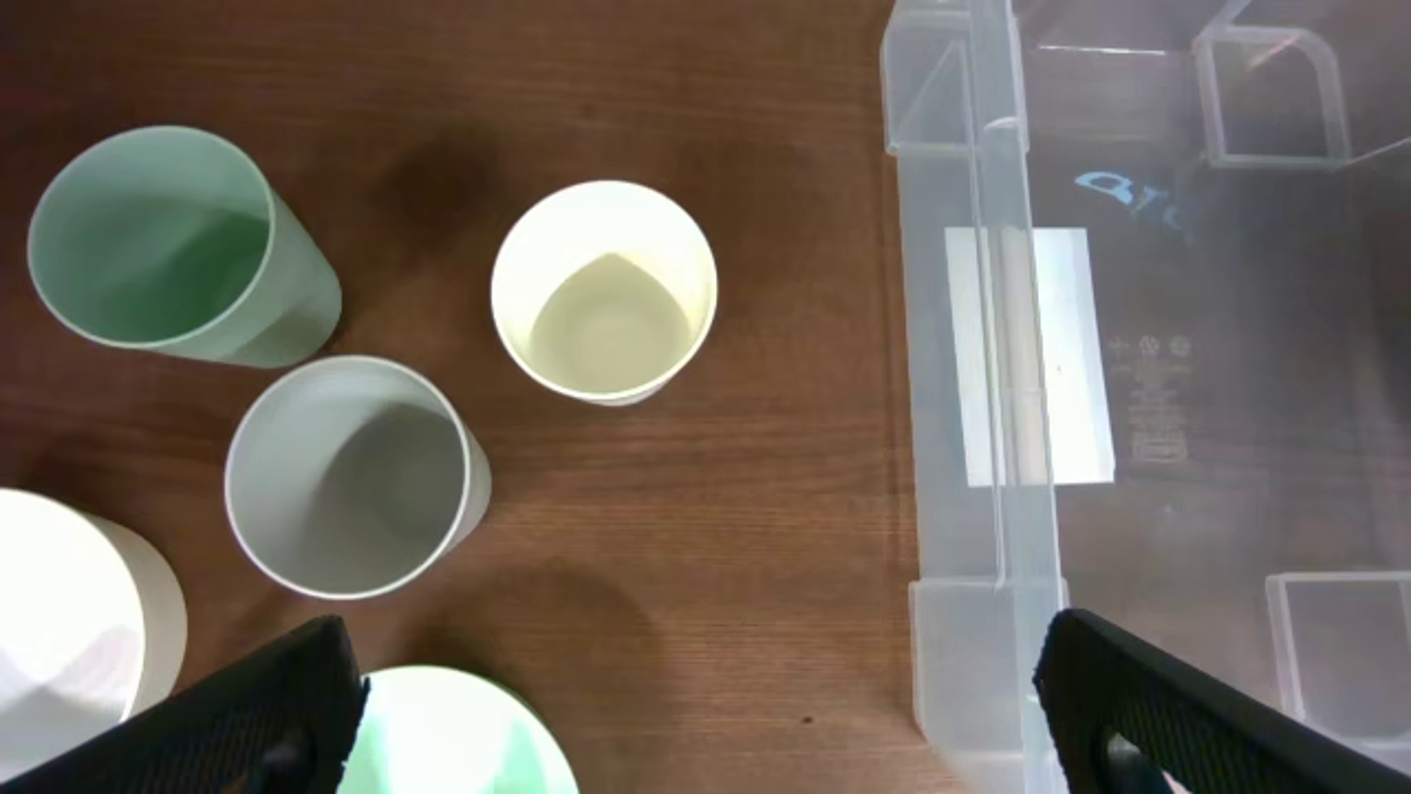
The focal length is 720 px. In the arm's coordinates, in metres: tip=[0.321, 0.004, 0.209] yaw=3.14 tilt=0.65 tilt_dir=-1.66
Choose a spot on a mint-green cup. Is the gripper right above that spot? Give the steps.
Mint-green cup: at (179, 265)
Spot straight below the gripper: (668, 574)
Gap right in the picture ≈ -0.202 m
Gap up in the picture ≈ 0.123 m
Picture right, in the arm's axes = (cos(yaw), sin(yaw)) = (cos(3.14), sin(3.14)) = (-1.000, 0.002)
Picture up, in the arm's axes = (-sin(yaw), cos(yaw)) = (-0.002, -1.000)
Move = gap right × picture right + gap up × picture up = -0.202 × (-1.000, 0.002) + 0.123 × (-0.002, -1.000) = (0.202, -0.123) m
Goal = tip + move = (0.321, 0.004) + (0.202, -0.123) = (0.523, -0.119) m
Length of the move = √(0.202² + (-0.123)²) = 0.237 m
Lined up (within 0.02 m)? 0.237 ≥ 0.02, so no
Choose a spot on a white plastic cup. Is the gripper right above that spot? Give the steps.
White plastic cup: at (356, 466)
Spot straight below the gripper: (668, 574)
Gap right in the picture ≈ -0.131 m
Gap up in the picture ≈ 0.044 m
Picture right, in the arm's axes = (cos(yaw), sin(yaw)) = (cos(3.14), sin(3.14)) = (-1.000, 0.002)
Picture up, in the arm's axes = (-sin(yaw), cos(yaw)) = (-0.002, -1.000)
Move = gap right × picture right + gap up × picture up = -0.131 × (-1.000, 0.002) + 0.044 × (-0.002, -1.000) = (0.131, -0.044) m
Goal = tip + move = (0.321, 0.004) + (0.131, -0.044) = (0.452, -0.040) m
Length of the move = √(0.131² + (-0.044)²) = 0.138 m
Lined up (within 0.02 m)? 0.138 ≥ 0.02, so no
